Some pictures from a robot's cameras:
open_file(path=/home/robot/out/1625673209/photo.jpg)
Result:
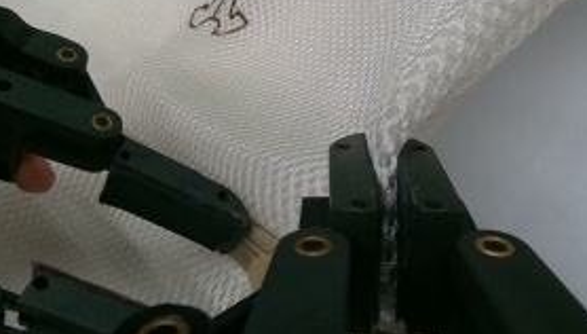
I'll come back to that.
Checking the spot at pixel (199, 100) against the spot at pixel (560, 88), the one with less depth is the spot at pixel (560, 88).
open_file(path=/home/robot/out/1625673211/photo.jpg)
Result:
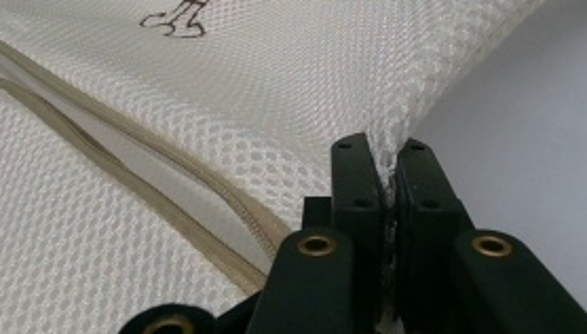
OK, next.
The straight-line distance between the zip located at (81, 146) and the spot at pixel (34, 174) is 20 mm.
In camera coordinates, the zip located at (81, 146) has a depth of 178 mm.
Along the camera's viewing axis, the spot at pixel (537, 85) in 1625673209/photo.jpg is 173 mm out.
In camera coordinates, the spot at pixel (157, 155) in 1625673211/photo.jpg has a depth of 154 mm.
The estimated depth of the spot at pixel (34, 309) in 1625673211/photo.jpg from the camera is 136 mm.
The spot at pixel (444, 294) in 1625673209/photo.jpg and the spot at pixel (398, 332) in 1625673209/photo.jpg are 14 mm apart.
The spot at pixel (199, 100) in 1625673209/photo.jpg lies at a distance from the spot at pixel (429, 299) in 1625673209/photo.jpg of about 152 mm.
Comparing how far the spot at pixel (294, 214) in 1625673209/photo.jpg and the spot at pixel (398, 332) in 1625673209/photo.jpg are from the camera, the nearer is the spot at pixel (398, 332) in 1625673209/photo.jpg.
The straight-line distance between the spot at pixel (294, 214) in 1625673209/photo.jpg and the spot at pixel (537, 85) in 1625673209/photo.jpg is 114 mm.
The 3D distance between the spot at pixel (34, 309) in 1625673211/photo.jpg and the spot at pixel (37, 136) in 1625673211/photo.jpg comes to 80 mm.
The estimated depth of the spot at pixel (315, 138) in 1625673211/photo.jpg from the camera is 173 mm.
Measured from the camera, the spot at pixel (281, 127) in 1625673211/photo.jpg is 180 mm away.
